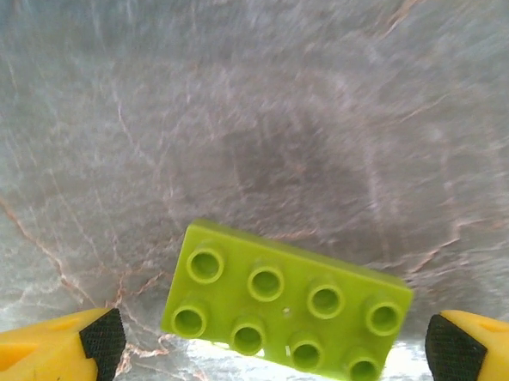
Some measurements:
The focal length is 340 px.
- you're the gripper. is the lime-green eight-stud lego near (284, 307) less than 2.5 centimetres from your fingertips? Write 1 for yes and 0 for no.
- 1
